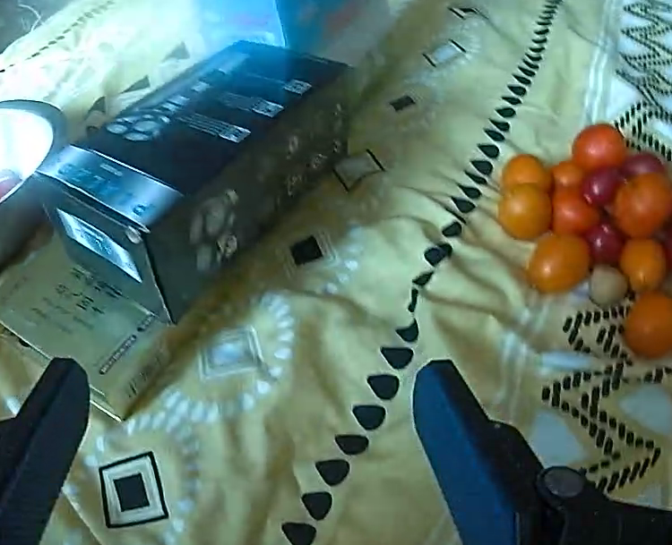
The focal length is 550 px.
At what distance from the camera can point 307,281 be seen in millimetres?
335

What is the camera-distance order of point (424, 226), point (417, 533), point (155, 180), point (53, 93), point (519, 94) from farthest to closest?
point (53, 93) > point (519, 94) > point (424, 226) > point (155, 180) > point (417, 533)

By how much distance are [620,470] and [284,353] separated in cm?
18.3

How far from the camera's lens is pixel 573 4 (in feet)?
1.854

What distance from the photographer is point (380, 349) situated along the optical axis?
291mm

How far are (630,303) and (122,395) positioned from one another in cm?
29.0

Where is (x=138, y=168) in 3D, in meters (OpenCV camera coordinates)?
(-0.096, -0.051, 0.254)

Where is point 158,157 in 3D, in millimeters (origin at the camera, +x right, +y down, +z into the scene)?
(-88, -57, 261)

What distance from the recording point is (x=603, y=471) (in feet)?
0.712

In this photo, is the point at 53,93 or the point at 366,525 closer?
the point at 366,525

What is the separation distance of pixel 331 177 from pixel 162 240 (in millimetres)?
188

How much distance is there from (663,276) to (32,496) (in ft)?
1.072

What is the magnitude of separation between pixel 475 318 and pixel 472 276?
0.094 feet

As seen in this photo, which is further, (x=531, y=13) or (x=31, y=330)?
(x=531, y=13)

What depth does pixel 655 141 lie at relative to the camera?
0.371 m

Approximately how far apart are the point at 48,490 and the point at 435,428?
72 mm

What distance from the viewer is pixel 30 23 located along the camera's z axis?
126.1 cm

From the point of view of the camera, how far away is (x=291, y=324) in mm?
303

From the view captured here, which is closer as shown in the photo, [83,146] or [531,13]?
[83,146]

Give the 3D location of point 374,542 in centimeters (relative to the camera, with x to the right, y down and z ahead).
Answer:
(2.0, 11.7, 21.8)

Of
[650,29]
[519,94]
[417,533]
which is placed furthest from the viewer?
[650,29]

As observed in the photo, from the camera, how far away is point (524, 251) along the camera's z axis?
0.333m

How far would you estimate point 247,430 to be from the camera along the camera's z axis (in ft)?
0.866
